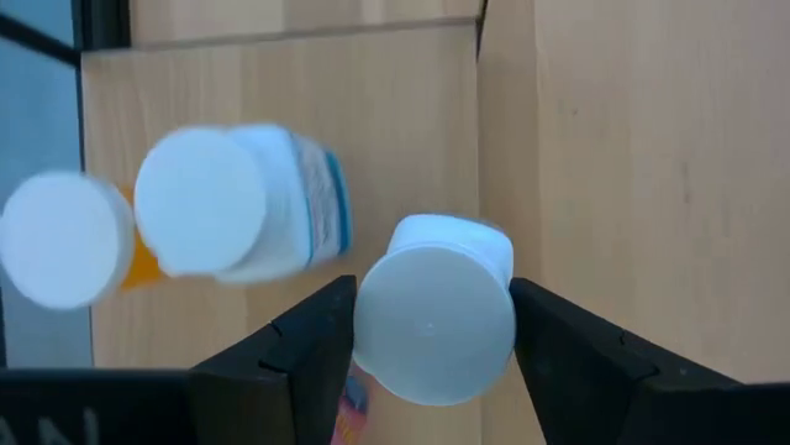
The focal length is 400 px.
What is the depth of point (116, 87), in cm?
20.6
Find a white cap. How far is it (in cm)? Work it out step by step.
Location: (68, 241)
Edge pixels: (68, 171), (68, 309)
Apparent span = 309 - 171 = 138 px
Actual span ≈ 4.6 cm
Distance from the camera = focal length · actual span / apparent span = 400 · 4.6 / 138 = 13.3 cm
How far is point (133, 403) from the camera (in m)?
0.035
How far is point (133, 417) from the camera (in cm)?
3.6
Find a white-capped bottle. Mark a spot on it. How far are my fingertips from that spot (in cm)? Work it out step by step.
Where the fingertips would meet: pixel (435, 295), depth ≈ 11.0 cm
White-capped bottle: pixel (435, 319), depth ≈ 9.6 cm
Ahead = object depth - fingertip depth = 9.6 - 11.0 = -1.4 cm
Right of the fingertips ≈ -0.1 cm
Down from the fingertips ≈ 0.3 cm
Distance = √(ahead² + right² + down²) = √((-1.4)² + (-0.1)² + 0.3²) = 1.4 cm
